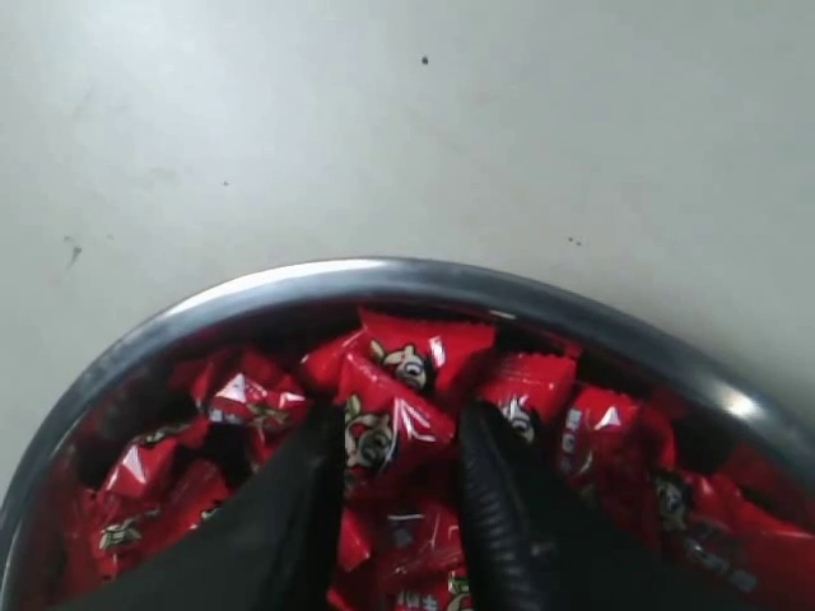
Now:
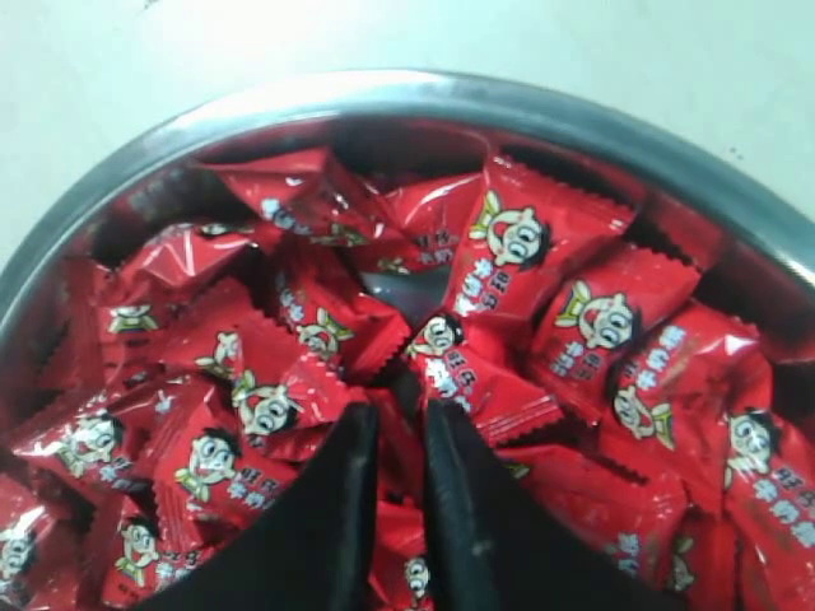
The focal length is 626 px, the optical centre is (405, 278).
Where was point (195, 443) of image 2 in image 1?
out of view
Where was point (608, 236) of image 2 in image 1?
[480, 351]
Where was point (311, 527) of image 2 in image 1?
on the gripper
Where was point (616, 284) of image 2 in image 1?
[508, 390]
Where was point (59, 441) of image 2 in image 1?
out of view
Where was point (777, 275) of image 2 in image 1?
[611, 357]
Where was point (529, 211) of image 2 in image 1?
[409, 348]
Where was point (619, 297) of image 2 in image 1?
[513, 403]
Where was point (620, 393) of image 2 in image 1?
hidden
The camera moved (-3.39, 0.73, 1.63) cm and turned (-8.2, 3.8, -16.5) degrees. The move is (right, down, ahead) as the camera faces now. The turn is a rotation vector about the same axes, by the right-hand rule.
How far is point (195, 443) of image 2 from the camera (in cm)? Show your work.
Match in image 1: out of view, so can't triangulate
Estimated depth: about 14.4 cm
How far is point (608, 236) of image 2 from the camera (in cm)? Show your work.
Match in image 1: (480, 351)
Lens distortion: small
Without the rotation = (480, 351) rotated by (8.2, -3.8, 16.5) degrees = (427, 274)
Shift in x = 427 - 608 = -181 px
Pixels from centre = 427 - 405 = 22 px
Depth = (focal length * move right - pixels from centre * move ahead) / shift = (626 * (-3.39) - 22 * 1.63) / (-181) = (-2122.14 - 35.86) / (-181) = -2158 / (-181) = 11.9 cm
